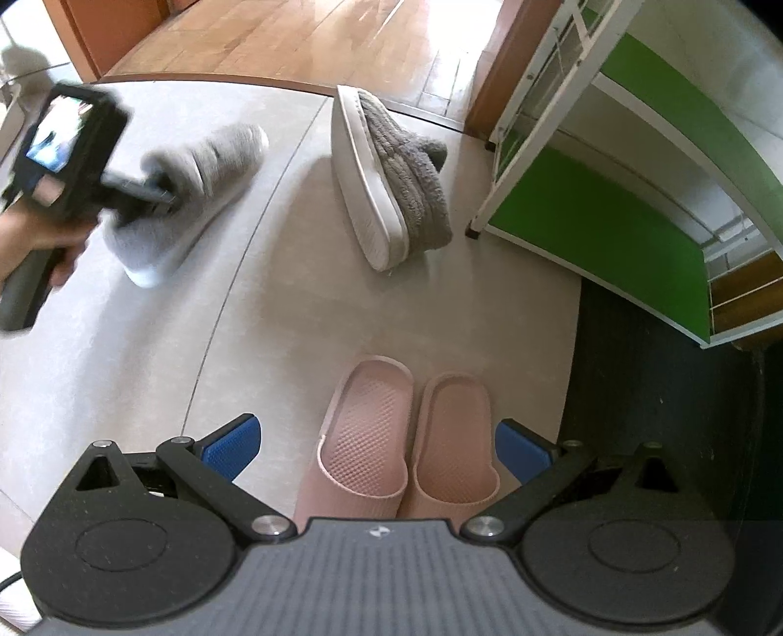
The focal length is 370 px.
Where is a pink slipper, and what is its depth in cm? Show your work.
Location: (357, 471)
Edges: (319, 435), (406, 466)
Apparent size = √((406 - 319)² + (466 - 435)²) = 92 px
Physical size ≈ 9.4 cm
Depth = focal length · physical size / apparent size = 370 · 9.4 / 92 = 37.8 cm
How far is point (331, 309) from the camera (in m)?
0.425
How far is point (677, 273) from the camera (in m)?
0.479
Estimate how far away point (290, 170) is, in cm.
45.5
